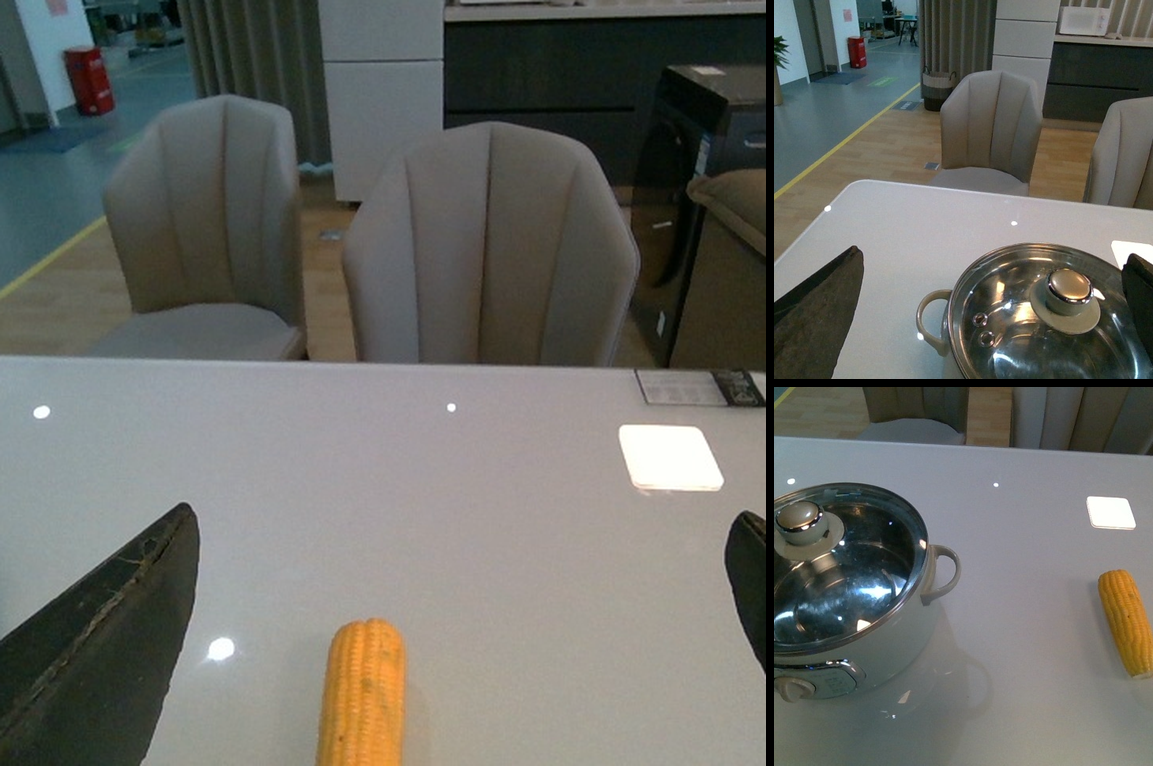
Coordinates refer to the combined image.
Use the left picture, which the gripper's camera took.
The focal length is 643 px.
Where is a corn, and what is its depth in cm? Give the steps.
Location: (363, 691)
Endpoints: (323, 691), (404, 693)
Span in pixels = √((404 - 323)² + (693 - 691)²) = 81 px
Real span ≈ 4.9 cm
Depth = focal length × real span / span in pixels = 643 × 4.9 / 81 = 38.9 cm
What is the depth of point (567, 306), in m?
1.087
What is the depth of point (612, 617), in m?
0.490
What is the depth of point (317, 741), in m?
0.363
